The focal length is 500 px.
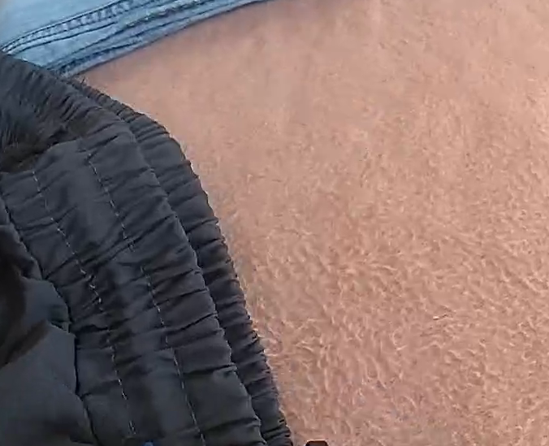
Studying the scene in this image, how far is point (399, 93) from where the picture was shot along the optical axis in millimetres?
189

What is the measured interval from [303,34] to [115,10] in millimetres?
97

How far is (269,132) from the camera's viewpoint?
0.625 feet

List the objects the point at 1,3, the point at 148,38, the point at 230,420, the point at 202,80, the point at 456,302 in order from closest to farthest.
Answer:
the point at 230,420 → the point at 456,302 → the point at 202,80 → the point at 148,38 → the point at 1,3

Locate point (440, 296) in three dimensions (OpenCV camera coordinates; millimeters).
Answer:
(49, 20, 139)

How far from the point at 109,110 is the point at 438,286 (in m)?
0.127

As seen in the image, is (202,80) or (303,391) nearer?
(303,391)

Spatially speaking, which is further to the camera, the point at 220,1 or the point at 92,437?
the point at 220,1

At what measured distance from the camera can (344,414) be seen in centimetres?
12.5

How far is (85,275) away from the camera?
13.6 cm

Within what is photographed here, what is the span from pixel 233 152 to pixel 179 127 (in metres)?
0.031

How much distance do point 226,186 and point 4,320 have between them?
8.9cm

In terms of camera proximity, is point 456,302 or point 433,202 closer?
point 456,302

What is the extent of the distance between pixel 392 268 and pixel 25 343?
0.366ft

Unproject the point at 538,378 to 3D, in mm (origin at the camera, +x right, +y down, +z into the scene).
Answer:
(74, 39, 120)

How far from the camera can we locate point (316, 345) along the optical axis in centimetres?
13.8

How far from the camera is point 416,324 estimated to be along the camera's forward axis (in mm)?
136

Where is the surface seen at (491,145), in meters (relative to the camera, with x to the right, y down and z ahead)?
(0.078, -0.030, 0.167)

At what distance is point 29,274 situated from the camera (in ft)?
0.451

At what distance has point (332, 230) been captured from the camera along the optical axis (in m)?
0.159

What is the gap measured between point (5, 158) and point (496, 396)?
7.18 inches

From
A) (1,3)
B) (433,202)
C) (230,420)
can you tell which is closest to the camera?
(230,420)

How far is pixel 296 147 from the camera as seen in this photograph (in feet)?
0.599
